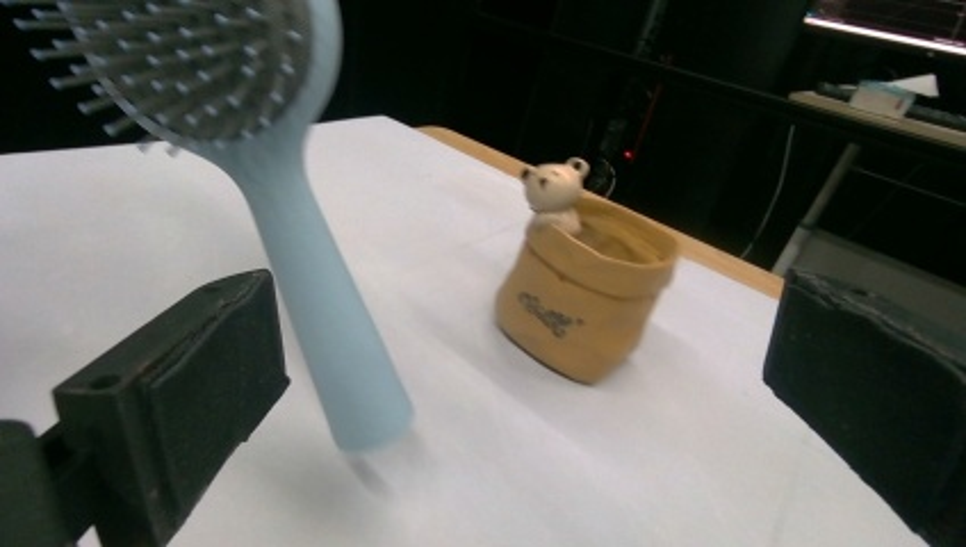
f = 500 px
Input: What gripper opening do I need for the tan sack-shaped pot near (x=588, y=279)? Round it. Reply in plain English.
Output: The span of the tan sack-shaped pot near (x=588, y=279) from edge to edge is 7 centimeters.
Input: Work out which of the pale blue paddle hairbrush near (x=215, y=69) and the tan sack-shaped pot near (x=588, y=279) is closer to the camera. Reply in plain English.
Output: The pale blue paddle hairbrush near (x=215, y=69) and the tan sack-shaped pot near (x=588, y=279) differ in depth, and the closer of them is the pale blue paddle hairbrush.
